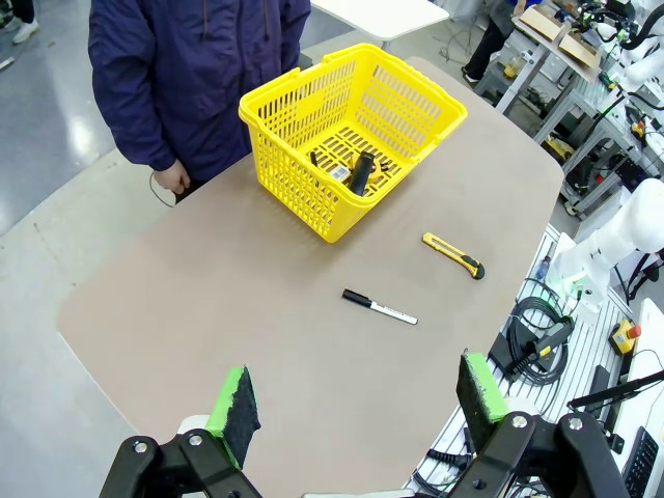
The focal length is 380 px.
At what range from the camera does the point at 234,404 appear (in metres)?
0.12

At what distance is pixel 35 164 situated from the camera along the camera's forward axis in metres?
1.54

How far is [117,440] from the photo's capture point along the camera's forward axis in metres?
1.11

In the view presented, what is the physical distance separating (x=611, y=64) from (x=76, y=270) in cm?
320.9

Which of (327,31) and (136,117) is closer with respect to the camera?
(136,117)

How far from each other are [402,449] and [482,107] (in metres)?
0.95

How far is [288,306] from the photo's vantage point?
0.59m

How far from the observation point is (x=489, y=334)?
653mm

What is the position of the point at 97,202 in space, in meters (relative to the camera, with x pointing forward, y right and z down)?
(1.532, -1.094, -0.232)

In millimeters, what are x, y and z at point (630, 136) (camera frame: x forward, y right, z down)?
(1550, 1689, -648)

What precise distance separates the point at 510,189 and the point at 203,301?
749mm

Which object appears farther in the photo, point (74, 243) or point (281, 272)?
point (74, 243)

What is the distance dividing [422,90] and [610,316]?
3.008 ft

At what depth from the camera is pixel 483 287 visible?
698 mm

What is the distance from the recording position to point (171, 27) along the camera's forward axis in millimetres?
528

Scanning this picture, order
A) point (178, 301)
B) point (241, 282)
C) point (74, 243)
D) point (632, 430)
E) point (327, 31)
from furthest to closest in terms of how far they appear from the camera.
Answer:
point (327, 31), point (74, 243), point (632, 430), point (241, 282), point (178, 301)

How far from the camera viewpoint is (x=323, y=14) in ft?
8.61

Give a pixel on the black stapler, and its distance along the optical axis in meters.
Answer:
[361, 173], 0.666 meters
